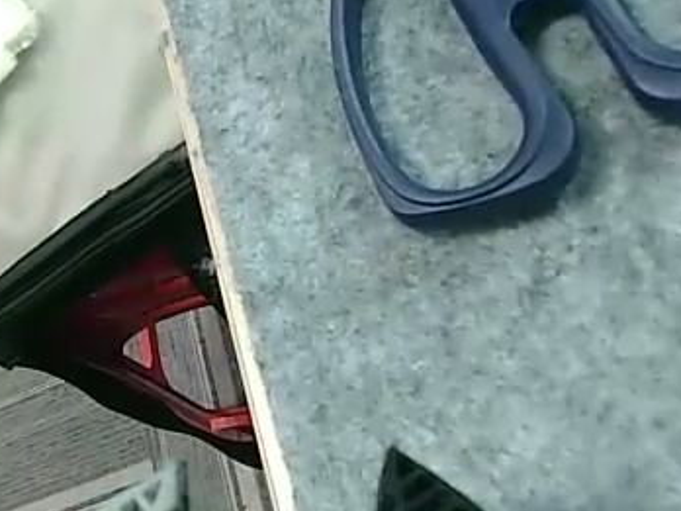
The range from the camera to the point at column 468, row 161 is 19.5 centimetres.
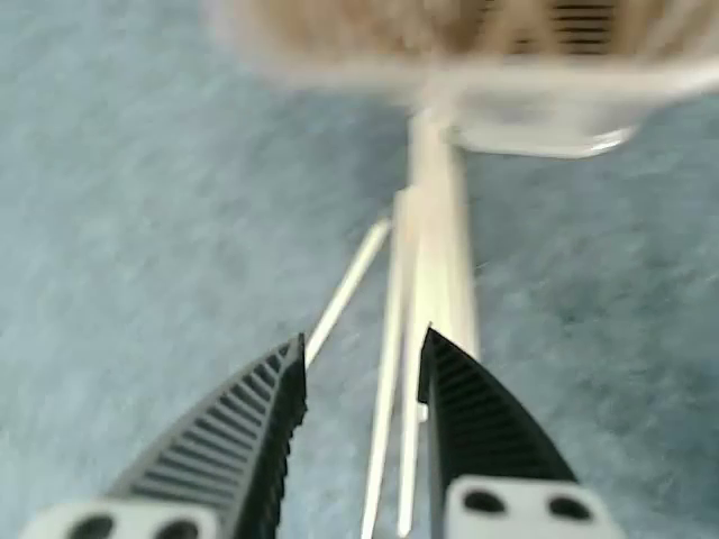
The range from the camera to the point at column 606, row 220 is 19.7 centimetres.
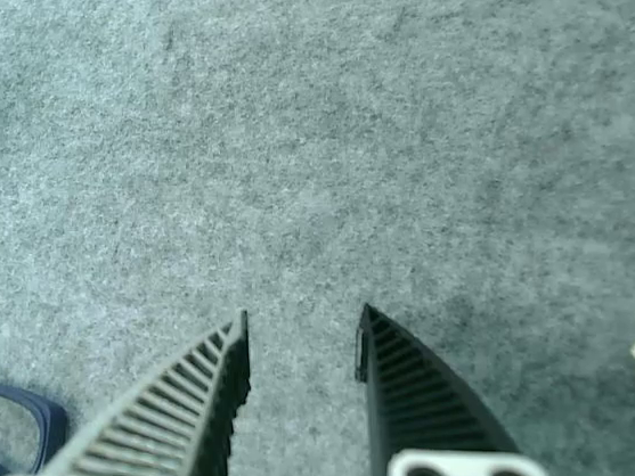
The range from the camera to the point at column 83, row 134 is 23.3 centimetres.
